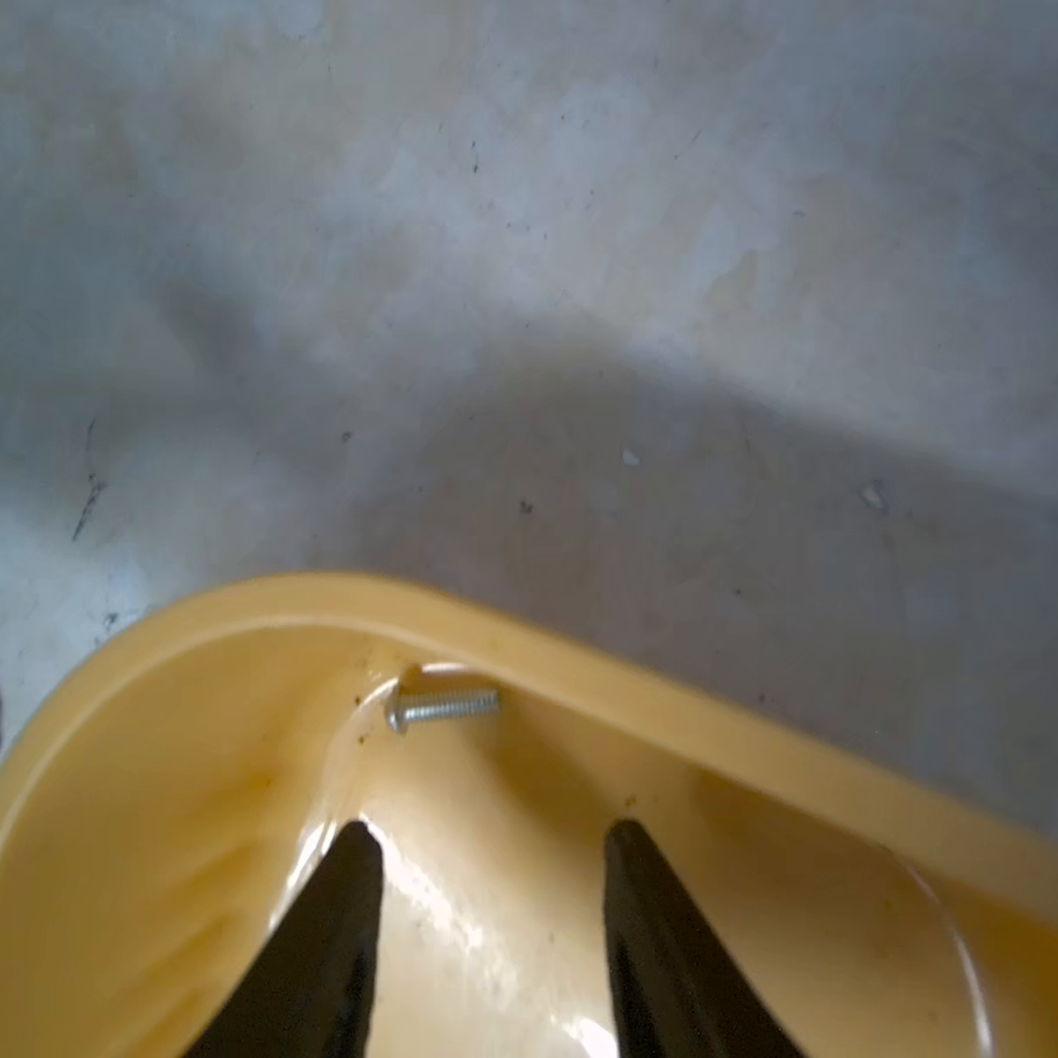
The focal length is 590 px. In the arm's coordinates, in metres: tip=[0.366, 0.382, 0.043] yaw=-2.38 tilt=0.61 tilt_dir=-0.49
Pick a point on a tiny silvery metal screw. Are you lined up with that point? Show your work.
Tiny silvery metal screw: at (450, 703)
Going straight down, the gripper lands at: (508, 806)
Offset right in the image ≈ -0.012 m
Offset up in the image ≈ 0.020 m
Image right, in the arm's axes = (cos(yaw), sin(yaw)) = (cos(-2.38), sin(-2.38)) = (-0.724, -0.690)
Image up, in the arm's axes = (-sin(yaw), cos(yaw)) = (0.690, -0.724)
Move = offset right × image right + offset up × image up = -0.012 × (-0.724, -0.690) + 0.020 × (0.690, -0.724) = (0.022, -0.006) m
New position = tip + move = (0.366, 0.382) + (0.022, -0.006) = (0.388, 0.376) m
Distance to move = √(0.022² + (-0.006)²) = 0.023 m
Lined up (within 0.02 m)? 0.023 ≥ 0.02, so no
